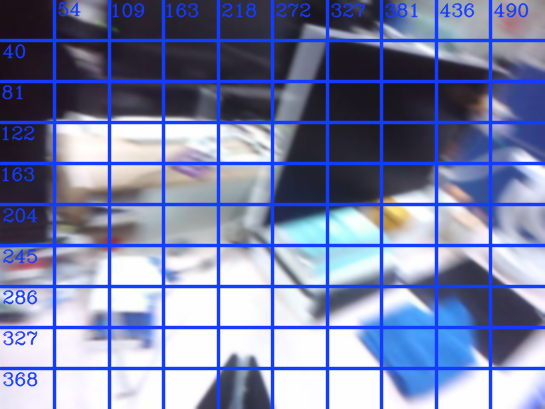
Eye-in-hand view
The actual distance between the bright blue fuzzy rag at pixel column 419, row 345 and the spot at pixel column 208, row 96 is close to 0.662 m.
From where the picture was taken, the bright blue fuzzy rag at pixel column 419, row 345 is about 0.741 m away.
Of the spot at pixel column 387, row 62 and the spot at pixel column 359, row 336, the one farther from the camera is the spot at pixel column 359, row 336.
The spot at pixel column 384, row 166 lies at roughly 0.758 m from the camera.
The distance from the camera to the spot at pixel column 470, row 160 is 1.270 m.
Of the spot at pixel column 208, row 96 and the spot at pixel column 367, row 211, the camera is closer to the spot at pixel column 208, row 96.
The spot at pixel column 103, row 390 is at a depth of 0.536 m.
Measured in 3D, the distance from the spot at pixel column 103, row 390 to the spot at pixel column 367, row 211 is 0.691 m.
